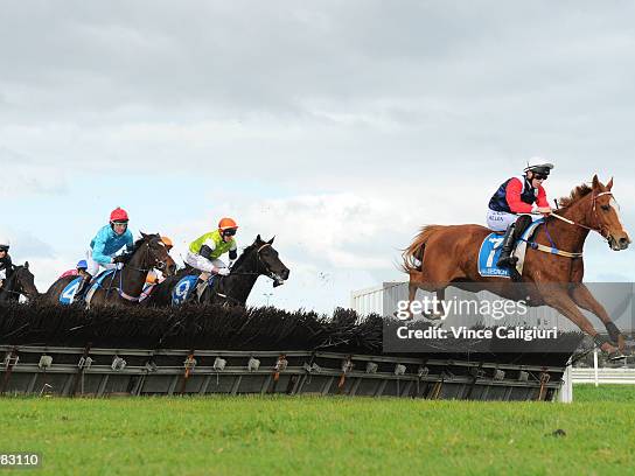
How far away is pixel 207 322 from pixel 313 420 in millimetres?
3740

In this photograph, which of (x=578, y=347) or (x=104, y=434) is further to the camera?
(x=578, y=347)

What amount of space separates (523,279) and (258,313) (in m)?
3.53

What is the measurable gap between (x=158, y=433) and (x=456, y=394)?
6.57 m

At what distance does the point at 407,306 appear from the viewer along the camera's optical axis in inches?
593

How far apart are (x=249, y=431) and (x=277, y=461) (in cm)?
157

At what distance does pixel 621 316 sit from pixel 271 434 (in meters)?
9.80

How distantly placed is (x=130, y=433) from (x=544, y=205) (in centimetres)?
749

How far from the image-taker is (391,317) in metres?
13.4

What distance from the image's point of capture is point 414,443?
737 centimetres

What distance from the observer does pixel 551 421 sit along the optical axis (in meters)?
8.66

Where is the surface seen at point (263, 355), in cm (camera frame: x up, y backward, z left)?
(-141, -1260, 65)

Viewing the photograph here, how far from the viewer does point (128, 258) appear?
1434 cm

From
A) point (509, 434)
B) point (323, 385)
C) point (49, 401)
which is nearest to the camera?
point (509, 434)

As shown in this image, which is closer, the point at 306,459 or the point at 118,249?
the point at 306,459

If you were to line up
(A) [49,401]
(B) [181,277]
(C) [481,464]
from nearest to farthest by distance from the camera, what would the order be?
(C) [481,464] → (A) [49,401] → (B) [181,277]

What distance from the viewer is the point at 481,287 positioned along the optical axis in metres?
14.3

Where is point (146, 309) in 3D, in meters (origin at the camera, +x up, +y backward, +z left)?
(-0.82, -11.98, 1.95)

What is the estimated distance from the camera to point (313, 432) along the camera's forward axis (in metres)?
8.05

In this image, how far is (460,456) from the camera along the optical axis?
691 centimetres

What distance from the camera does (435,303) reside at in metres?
14.8

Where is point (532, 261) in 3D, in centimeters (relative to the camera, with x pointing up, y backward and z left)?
(-30, -1333, -273)

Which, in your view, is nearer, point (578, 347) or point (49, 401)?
point (49, 401)
